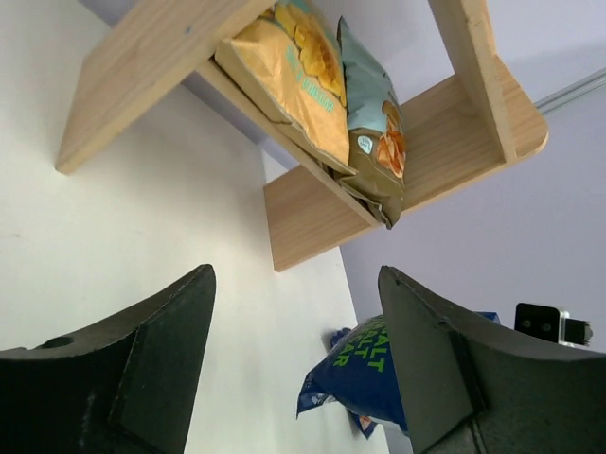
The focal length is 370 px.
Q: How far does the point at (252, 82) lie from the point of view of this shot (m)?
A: 0.320 metres.
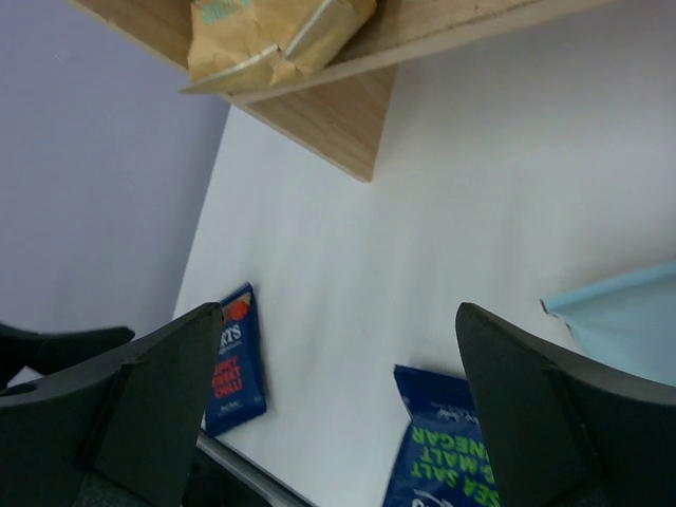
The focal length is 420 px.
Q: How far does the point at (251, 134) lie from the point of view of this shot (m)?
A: 0.753 metres.
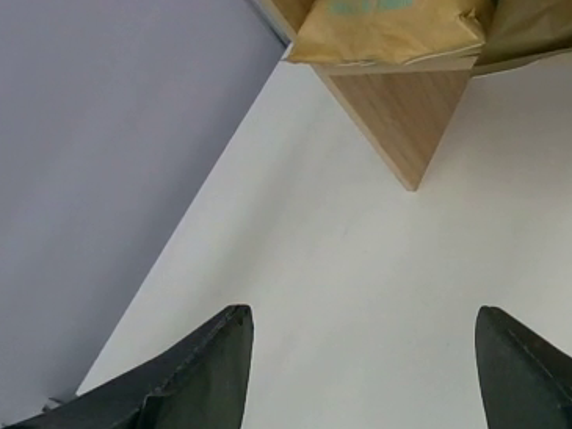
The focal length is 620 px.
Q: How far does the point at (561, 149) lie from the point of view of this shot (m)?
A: 0.642 metres.
